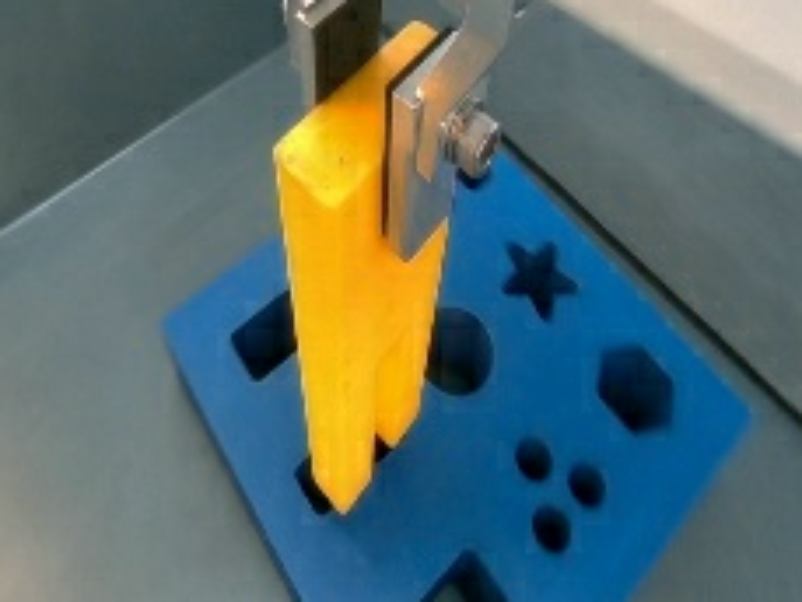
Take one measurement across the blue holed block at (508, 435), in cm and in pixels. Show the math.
Actual size: about 23.8 cm
Edge pixels: (277, 555), (688, 343)
Size in the image = sqrt((688 - 277)^2 + (555 - 343)^2) = 462 px
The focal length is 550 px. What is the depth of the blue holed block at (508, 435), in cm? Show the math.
Distance = focal length * actual size / size in the image = 550 * 23.8 / 462 = 28.3 cm
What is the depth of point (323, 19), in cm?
12.4
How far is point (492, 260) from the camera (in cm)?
32.6
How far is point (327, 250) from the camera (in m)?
0.138
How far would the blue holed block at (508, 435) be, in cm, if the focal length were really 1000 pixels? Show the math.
Distance = focal length * actual size / size in the image = 1000 * 23.8 / 462 = 51.5 cm
